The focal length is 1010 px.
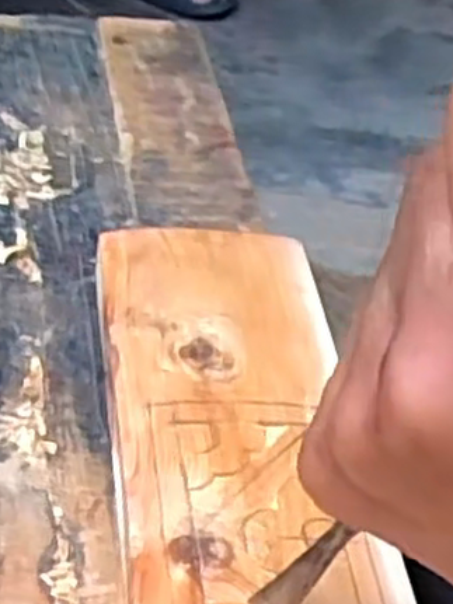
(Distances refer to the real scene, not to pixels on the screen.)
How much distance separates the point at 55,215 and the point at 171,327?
0.137 meters

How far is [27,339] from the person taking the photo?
457 millimetres

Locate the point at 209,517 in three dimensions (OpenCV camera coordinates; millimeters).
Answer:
(-6, 77, 353)

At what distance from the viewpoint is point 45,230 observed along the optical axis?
1.719 ft

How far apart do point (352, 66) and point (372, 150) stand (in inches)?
11.79

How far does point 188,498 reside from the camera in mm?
359

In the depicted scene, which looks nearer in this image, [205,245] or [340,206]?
[205,245]

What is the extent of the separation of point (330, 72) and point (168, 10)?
345 millimetres

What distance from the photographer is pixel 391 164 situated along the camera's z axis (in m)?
1.543

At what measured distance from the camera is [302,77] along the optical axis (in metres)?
1.779

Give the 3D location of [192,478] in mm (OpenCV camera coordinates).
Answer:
(-12, 65, 367)

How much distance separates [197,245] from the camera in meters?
0.476

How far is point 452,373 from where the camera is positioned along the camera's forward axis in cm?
17.4

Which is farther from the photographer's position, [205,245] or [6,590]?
[205,245]

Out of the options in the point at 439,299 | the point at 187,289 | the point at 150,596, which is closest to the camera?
the point at 439,299

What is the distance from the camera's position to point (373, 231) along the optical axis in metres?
1.429

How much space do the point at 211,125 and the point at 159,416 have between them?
277 millimetres

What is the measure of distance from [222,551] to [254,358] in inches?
4.09

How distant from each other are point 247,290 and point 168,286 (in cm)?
3.5

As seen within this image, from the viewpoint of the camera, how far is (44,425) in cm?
41.7

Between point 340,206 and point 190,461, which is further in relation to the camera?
point 340,206

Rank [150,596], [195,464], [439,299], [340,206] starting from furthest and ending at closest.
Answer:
[340,206], [195,464], [150,596], [439,299]

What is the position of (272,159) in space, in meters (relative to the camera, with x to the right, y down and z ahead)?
(0.066, -0.206, 1.554)
